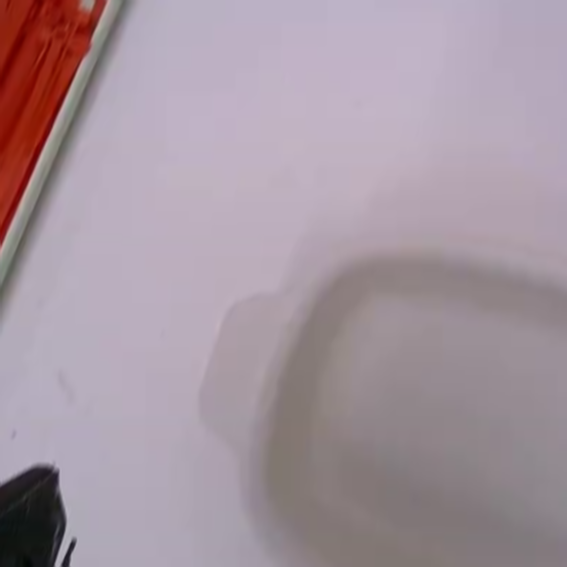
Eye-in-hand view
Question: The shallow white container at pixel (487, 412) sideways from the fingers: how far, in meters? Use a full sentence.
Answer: Seen from the wrist camera, the shallow white container at pixel (487, 412) is offset from the fingertips by 0.068 m right.

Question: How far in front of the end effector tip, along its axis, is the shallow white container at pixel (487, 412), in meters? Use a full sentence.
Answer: Depth-wise, along the approach, the shallow white container at pixel (487, 412) lies in front of the fingers by 0.130 m.

